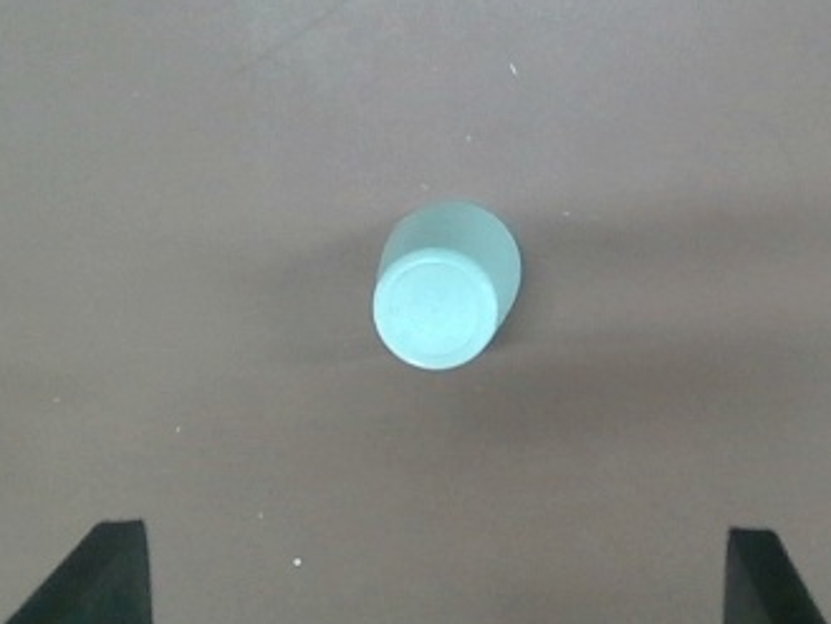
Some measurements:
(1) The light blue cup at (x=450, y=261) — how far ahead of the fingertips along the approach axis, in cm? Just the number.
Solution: 26.8
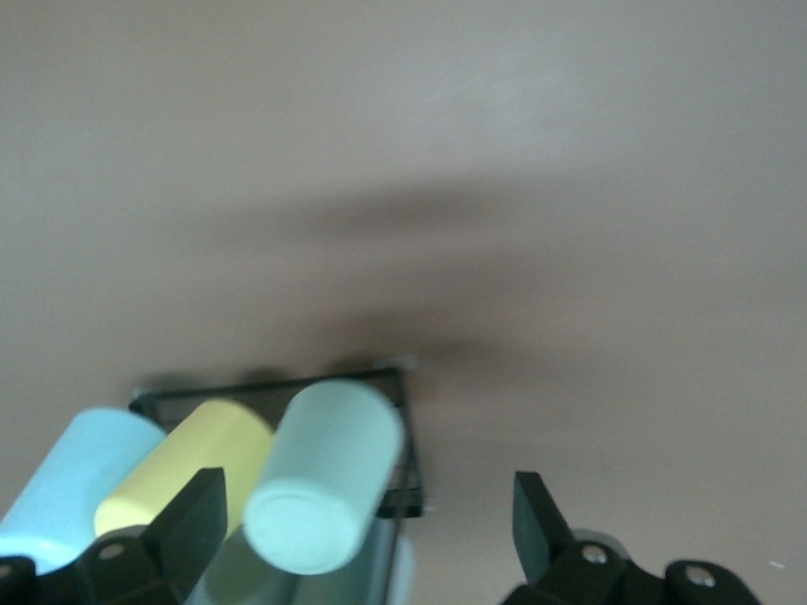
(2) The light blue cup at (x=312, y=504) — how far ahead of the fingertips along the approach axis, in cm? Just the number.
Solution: 5.9
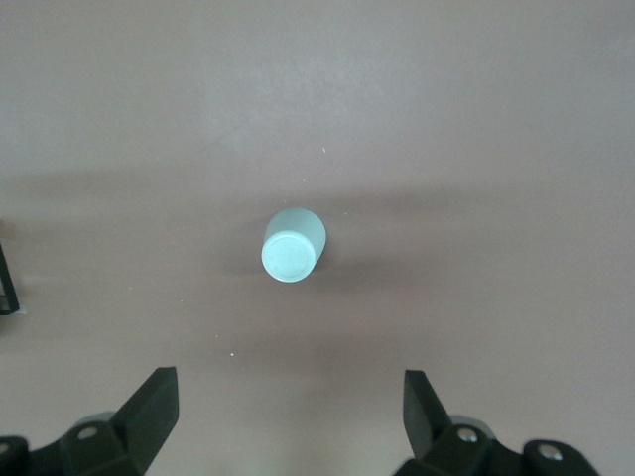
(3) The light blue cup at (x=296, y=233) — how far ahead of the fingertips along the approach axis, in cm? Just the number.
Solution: 23.1
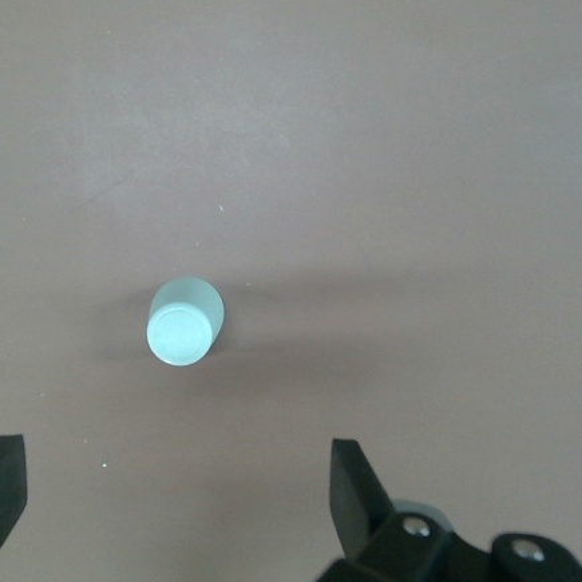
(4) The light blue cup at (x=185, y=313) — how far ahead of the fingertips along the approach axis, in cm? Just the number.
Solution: 27.2
